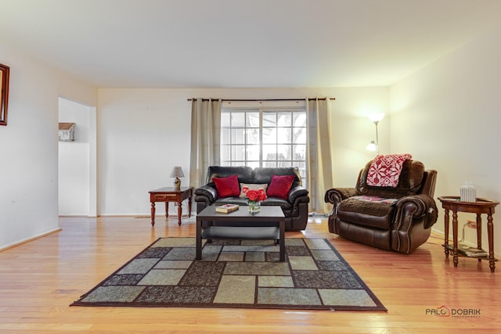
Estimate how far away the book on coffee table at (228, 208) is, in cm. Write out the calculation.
Opposite edges: (215, 208), (238, 208)
Real span ~ 26.1 cm
Span in pixels = 238 - 215 = 23 px
Focal length ~ 250 px
Distance = focal length * real span / span in pixels = 250 * 26.1 / 23 = 283.7 cm
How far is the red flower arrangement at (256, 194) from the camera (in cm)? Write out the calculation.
Opposite edges: (243, 192), (266, 194)
Real span ~ 26.2 cm
Span in pixels = sqrt((266 - 243)**2 + (194 - 192)**2) = 23 px
Distance = focal length * real span / span in pixels = 250 * 26.2 / 23 = 284.8 cm
